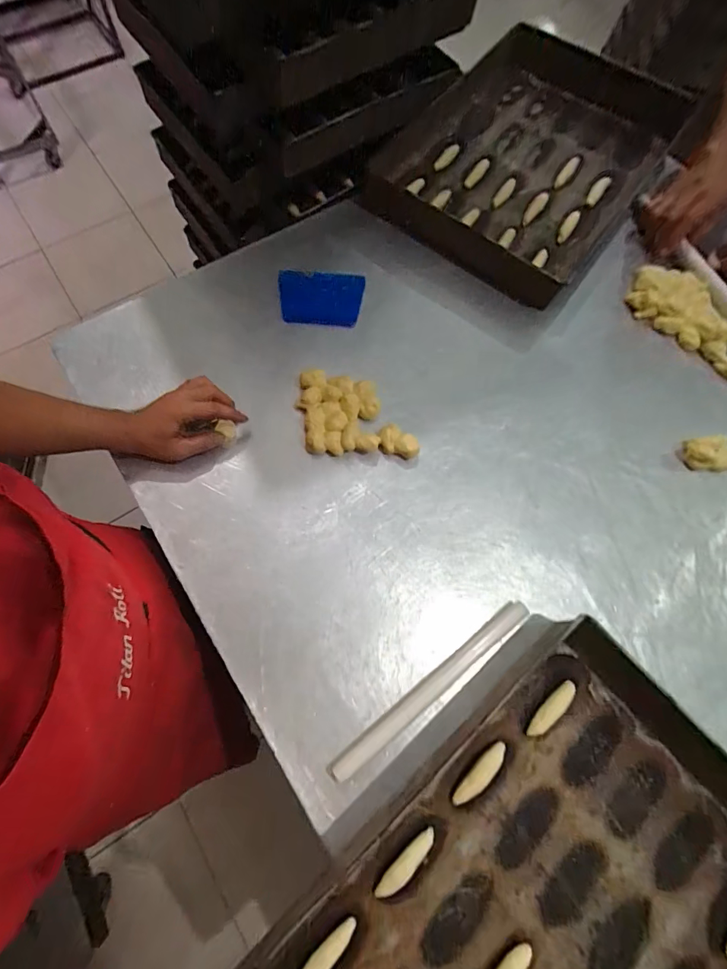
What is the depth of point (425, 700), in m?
0.49
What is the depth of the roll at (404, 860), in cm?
43.9
